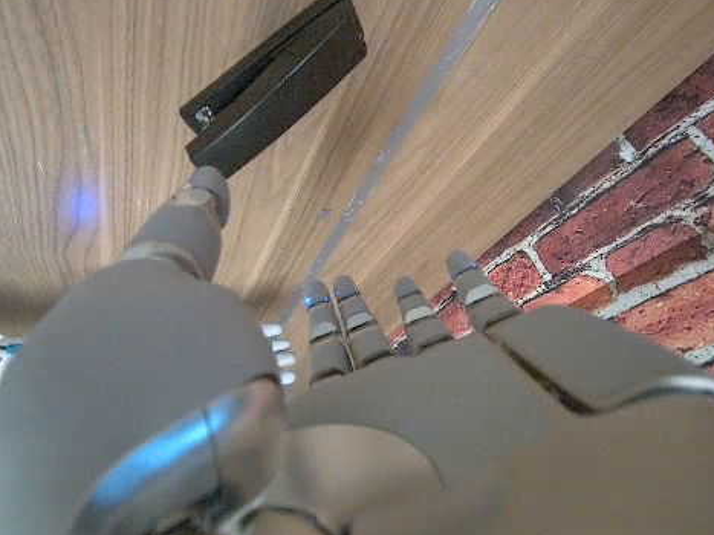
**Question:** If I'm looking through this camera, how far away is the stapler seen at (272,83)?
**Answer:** 22.8 centimetres

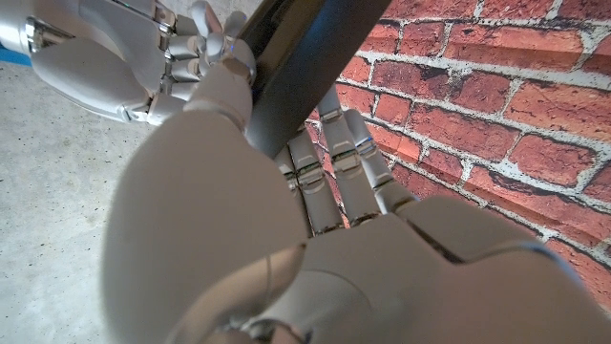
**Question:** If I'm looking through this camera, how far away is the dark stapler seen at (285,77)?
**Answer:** 10.8 centimetres

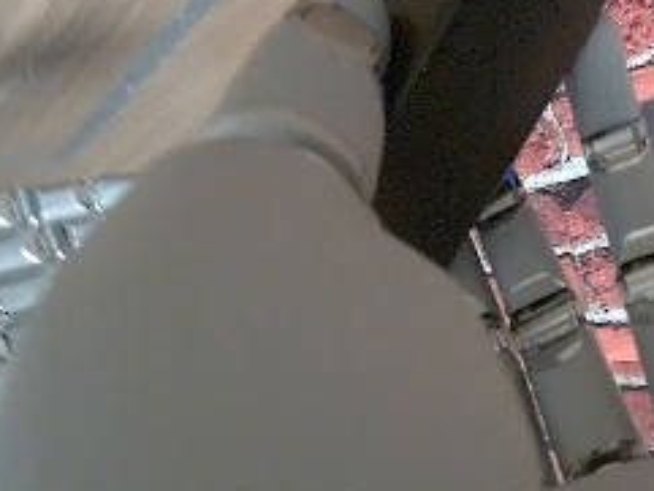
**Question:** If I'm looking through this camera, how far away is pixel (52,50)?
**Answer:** 44.2 centimetres

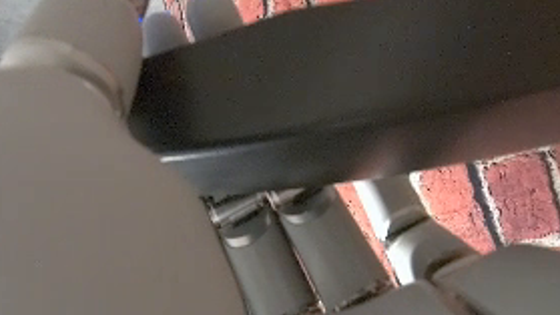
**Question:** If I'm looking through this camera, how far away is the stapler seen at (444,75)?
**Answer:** 10.4 centimetres

